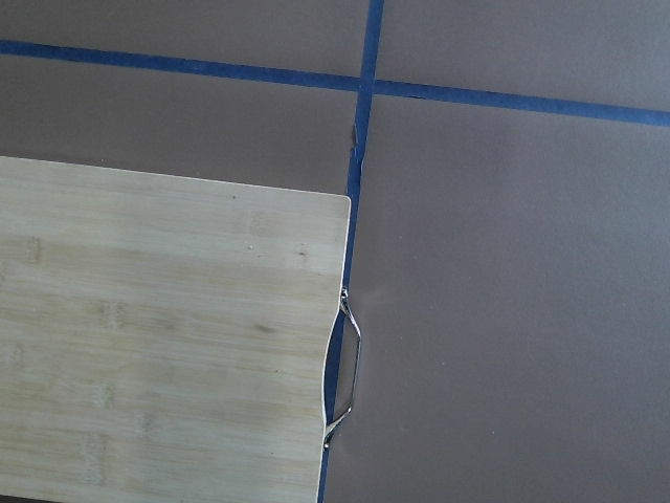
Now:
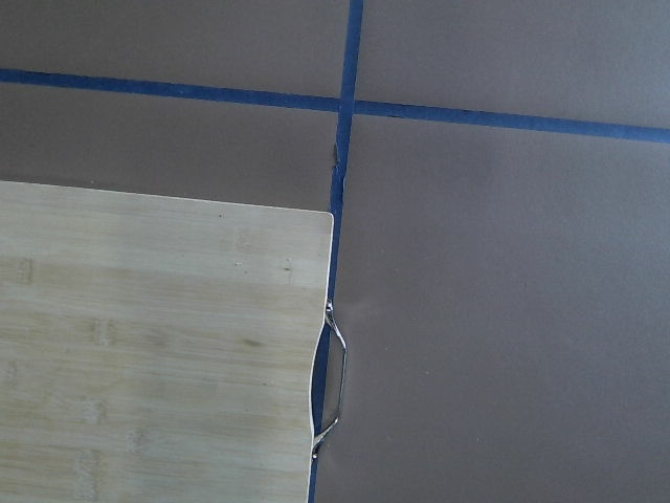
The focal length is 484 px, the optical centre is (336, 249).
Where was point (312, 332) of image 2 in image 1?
[326, 319]
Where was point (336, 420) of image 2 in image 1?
[349, 409]
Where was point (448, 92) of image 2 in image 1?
[473, 73]
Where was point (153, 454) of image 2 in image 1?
[161, 439]
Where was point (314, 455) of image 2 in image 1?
[326, 444]
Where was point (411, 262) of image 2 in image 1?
[430, 249]
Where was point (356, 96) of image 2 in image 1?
[376, 76]
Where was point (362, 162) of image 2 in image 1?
[381, 145]
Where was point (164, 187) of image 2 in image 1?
[176, 166]
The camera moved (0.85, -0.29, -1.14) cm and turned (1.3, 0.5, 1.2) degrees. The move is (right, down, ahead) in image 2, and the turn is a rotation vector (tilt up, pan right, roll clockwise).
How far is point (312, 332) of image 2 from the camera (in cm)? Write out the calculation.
In image 1: (326, 319)
Lens distortion: small
With the camera's turn undone = (326, 319) rotated by (-1.3, -0.5, -1.2) degrees = (323, 331)
Disparity in x = 323 - 312 = 11 px
Pixels from centre = 323 - 336 = -13 px
Depth = (focal length · move right - pixels from centre · move ahead) / disparity = (484 · 0.85 - (-13) · (-1.14)) / 11 = (411.4 - 14.82) / 11 = 396.58 / 11 = 36.1 cm
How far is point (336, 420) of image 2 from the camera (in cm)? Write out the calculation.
In image 1: (349, 409)
Lens distortion: small
With the camera's turn undone = (349, 409) rotated by (-1.3, -0.5, -1.2) degrees = (348, 421)
Disparity in x = 348 - 336 = 12 px
Pixels from centre = 348 - 336 = 12 px
Depth = (focal length · move right - pixels from centre · move ahead) / disparity = (484 · 0.85 - 12 · (-1.14)) / 12 = (411.4 - (-13.68)) / 12 = 425.08 / 12 = 35.4 cm
